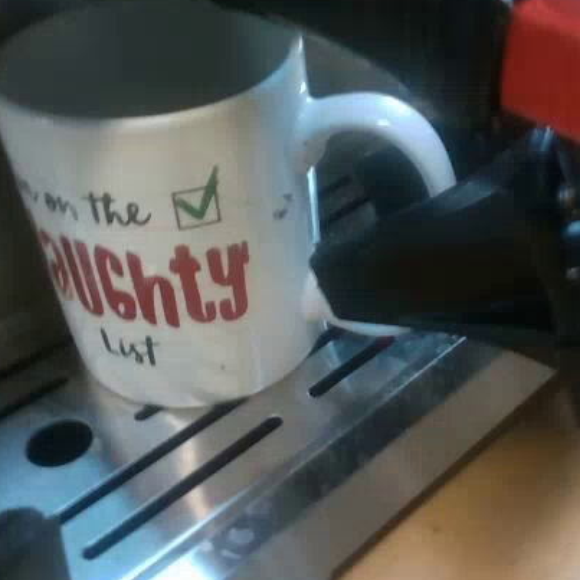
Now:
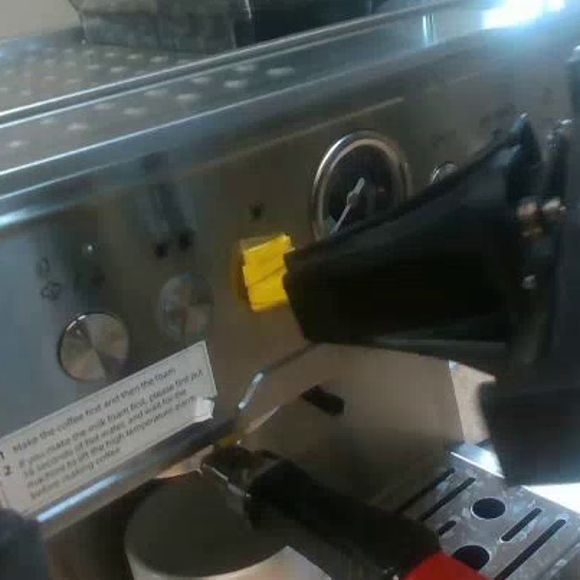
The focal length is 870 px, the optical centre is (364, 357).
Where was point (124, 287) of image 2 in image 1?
out of view
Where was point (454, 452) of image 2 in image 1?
hidden
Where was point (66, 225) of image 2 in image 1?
out of view
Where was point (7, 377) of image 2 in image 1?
out of view
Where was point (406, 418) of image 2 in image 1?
hidden
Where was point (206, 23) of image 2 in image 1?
out of view
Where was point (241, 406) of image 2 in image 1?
out of view
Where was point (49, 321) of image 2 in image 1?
out of view
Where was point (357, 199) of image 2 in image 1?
out of view
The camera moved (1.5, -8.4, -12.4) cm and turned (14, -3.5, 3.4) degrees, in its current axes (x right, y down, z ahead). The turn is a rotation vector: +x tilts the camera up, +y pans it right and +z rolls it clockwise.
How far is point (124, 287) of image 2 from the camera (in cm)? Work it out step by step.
Match in image 1: out of view, so can't triangulate
Depth by eye: about 23.6 cm
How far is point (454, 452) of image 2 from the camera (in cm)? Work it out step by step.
Match in image 1: hidden, so can't triangulate
Depth by eye: about 54.9 cm
